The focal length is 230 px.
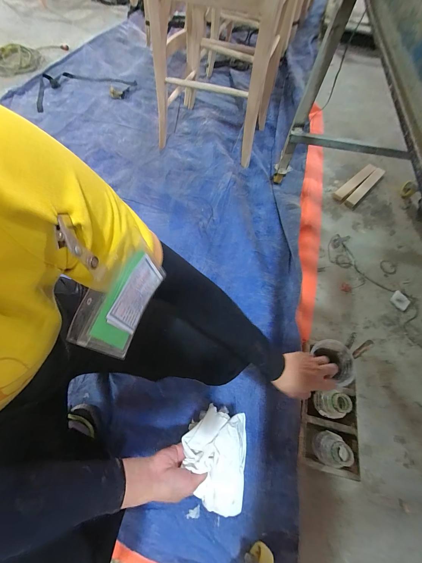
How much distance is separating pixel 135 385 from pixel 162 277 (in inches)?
22.09

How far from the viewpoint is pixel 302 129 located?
875mm

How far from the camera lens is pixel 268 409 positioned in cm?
67.6

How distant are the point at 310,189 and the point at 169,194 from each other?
2.239ft

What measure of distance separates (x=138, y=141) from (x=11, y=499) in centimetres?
139.2

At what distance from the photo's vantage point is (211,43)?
3.828 feet

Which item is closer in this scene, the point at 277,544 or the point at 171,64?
the point at 277,544

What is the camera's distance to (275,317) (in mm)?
788

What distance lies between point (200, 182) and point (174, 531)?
1.216 m

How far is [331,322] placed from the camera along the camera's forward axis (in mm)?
814

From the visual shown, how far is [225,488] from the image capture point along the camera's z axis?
0.392 metres

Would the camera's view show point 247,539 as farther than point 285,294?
No

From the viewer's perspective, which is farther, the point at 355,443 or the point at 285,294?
the point at 285,294

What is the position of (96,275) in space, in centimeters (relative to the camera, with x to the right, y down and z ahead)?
(-8.4, -0.5, 16.8)

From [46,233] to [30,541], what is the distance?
14.01 inches

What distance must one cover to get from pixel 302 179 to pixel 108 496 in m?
1.277

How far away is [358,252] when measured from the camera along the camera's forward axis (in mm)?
962

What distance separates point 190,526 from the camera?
547mm

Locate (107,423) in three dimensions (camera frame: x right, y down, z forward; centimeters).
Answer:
(-28.6, 38.9, 62.8)

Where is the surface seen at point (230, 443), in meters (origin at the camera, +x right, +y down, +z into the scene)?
(0.035, 0.290, 0.410)

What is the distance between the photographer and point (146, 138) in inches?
50.05

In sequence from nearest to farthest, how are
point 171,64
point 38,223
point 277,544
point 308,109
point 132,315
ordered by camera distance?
point 38,223 → point 132,315 → point 277,544 → point 308,109 → point 171,64

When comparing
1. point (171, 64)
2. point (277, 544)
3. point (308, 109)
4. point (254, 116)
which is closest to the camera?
point (277, 544)
